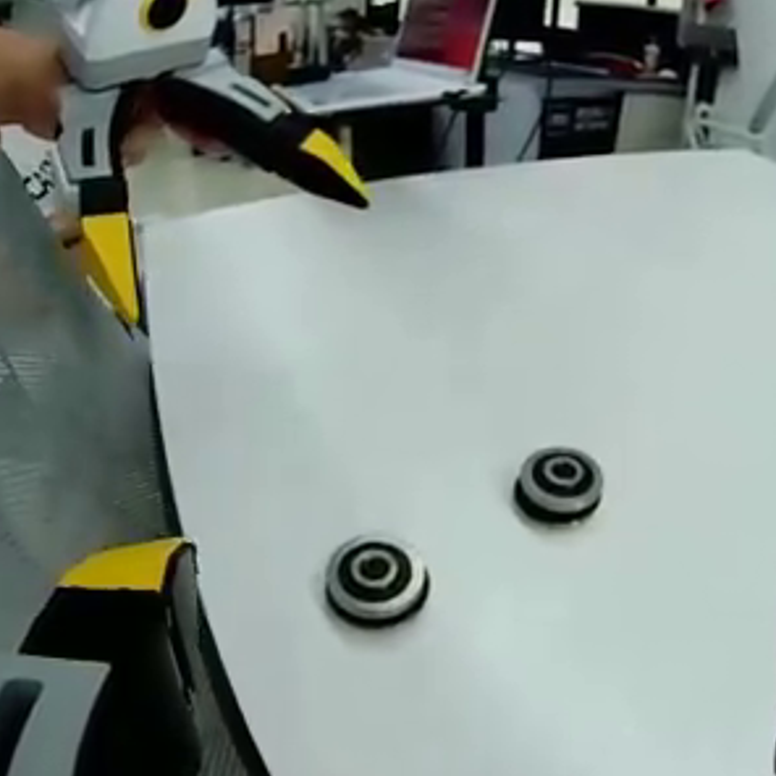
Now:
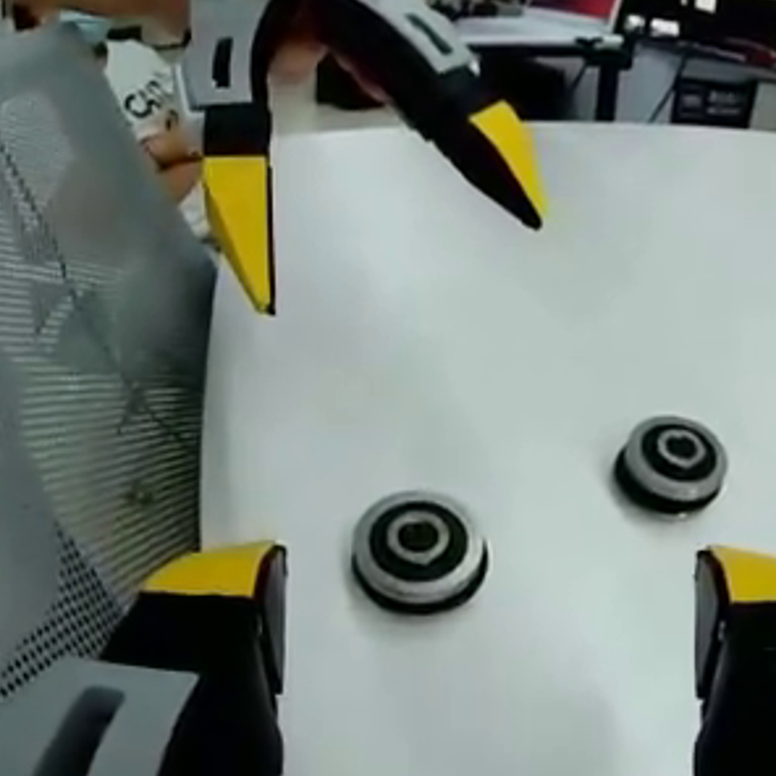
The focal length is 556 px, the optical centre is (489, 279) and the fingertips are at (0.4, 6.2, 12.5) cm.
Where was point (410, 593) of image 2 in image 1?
[373, 611]
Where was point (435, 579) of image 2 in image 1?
[392, 599]
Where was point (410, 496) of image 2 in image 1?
[363, 539]
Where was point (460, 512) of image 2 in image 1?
[401, 545]
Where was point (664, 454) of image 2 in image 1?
[551, 478]
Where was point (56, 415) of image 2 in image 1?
[29, 508]
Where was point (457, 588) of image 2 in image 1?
[409, 603]
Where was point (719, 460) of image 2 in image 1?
[596, 476]
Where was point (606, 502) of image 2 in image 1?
[512, 520]
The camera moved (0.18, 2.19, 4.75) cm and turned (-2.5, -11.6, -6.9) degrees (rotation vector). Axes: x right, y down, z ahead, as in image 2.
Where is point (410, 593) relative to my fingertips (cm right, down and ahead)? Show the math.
Match in image 1: (373, 611)
Lens distortion: too large to triangulate
Estimated depth ≈ 14.6 cm
Right of the camera ≈ -2.4 cm
Down from the camera ≈ 9.4 cm
Offset = (right, down, depth) − fingertips = (-2.4, 9.4, 14.6) − (0.4, 6.2, 12.5) = (-2.8, 3.2, 2.1) cm
Is that point where the fingertips would close? no
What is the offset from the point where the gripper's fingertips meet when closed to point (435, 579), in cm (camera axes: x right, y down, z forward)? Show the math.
Match in image 1: (392, 599)
Lens distortion: too large to triangulate
Estimated depth ≈ 15.0 cm
Right of the camera ≈ -1.6 cm
Down from the camera ≈ 9.0 cm
Offset = (right, down, depth) − fingertips = (-1.6, 9.0, 15.0) − (0.4, 6.2, 12.5) = (-2.0, 2.8, 2.5) cm
Is that point where the fingertips would close? no
